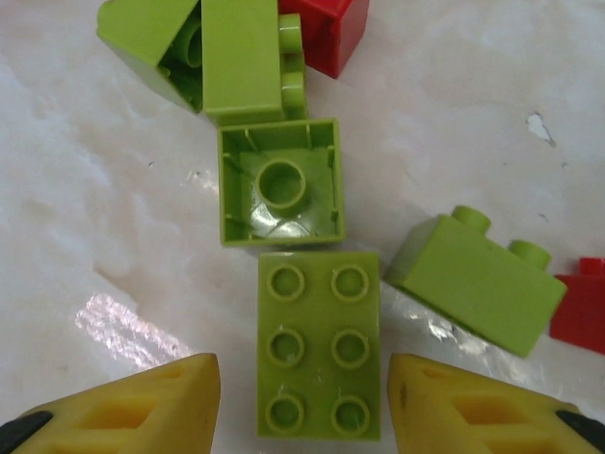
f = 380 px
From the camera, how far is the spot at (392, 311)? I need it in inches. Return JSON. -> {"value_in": 4.5}
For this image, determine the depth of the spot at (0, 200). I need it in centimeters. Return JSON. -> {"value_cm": 12.6}
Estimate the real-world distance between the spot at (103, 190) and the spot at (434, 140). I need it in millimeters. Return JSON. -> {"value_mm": 108}
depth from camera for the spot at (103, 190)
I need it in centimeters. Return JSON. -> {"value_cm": 12.4}
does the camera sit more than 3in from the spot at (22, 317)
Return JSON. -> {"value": true}
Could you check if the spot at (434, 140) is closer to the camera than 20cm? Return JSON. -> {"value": true}
